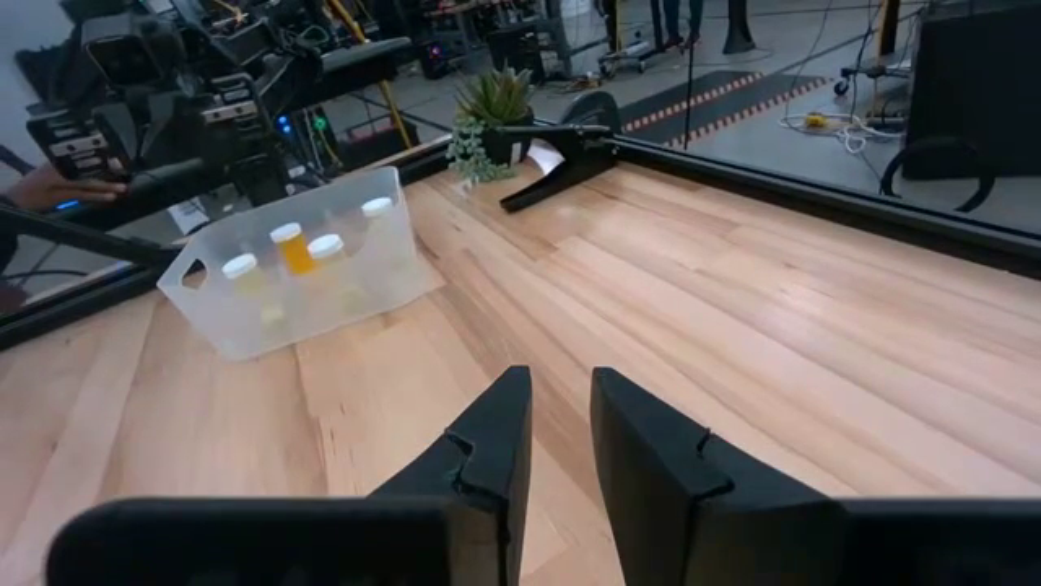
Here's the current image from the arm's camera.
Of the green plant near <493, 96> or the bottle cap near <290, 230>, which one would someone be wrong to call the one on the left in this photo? the green plant
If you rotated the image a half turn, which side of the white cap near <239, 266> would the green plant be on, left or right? left
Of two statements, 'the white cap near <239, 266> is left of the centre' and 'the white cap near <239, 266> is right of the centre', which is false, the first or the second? the second
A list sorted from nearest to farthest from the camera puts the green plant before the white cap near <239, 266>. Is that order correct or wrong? wrong
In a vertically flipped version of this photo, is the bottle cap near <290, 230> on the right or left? left
